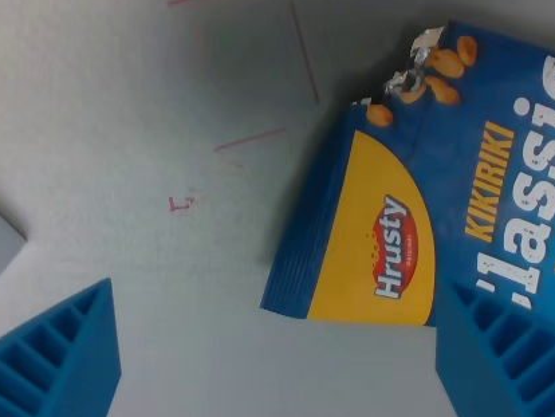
Input: What's the distance from my viewpoint to the peanut bag near <506, 189> (millimeters)?
Output: 351 millimetres
Input: Let me know whether the spot at <6, 305> is farther from the camera than 900 millimetres. (Y/N)
Output: N
Input: What distance is the spot at <337, 42> from the camera at (millimeters)?
Output: 355 millimetres
Input: Give the depth of the spot at <535, 114> relative to the camera. [millimeters]
Output: 342 millimetres
Input: Can you measure the peanut bag near <506, 189> to the spot at <337, 42> (millimeters)?
Output: 96 millimetres
Input: How far into the scene is the spot at <254, 69>, counting from the camera (millimeters)?
Output: 358 millimetres
Input: From the camera's point of view, is the spot at <89, 246> more than 300 millimetres away? (Y/N)
Output: Y
Input: What's the range from the camera to the spot at <70, 205> (millimeters)?
Output: 378 millimetres
